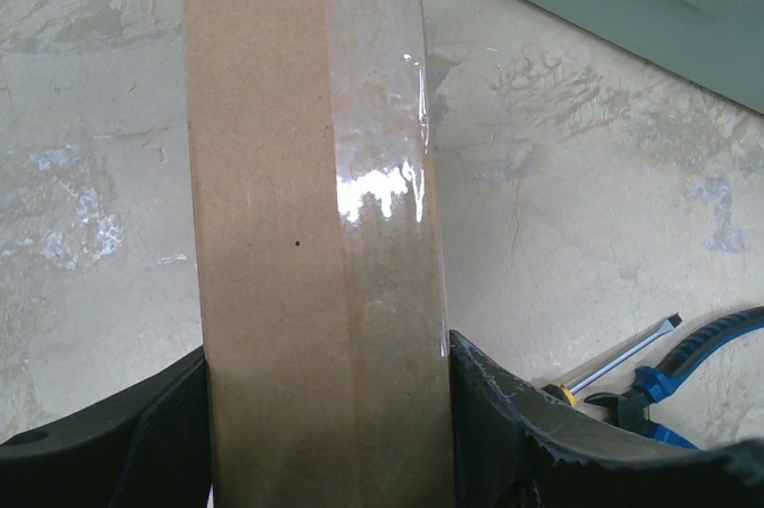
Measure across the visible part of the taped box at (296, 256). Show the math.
Actual span: about 5.9 cm
Edge pixels: (198, 263), (440, 246)
Span in pixels = sqrt((440 - 198)^2 + (263 - 246)^2) = 243 px
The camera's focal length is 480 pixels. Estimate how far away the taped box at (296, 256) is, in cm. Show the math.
Depth = focal length * actual span / span in pixels = 480 * 5.9 / 243 = 11.7 cm
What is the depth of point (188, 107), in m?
0.117
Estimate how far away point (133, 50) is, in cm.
29.3
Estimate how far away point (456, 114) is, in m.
0.313
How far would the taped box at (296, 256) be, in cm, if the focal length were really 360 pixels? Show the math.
Depth = focal length * actual span / span in pixels = 360 * 5.9 / 243 = 8.7 cm
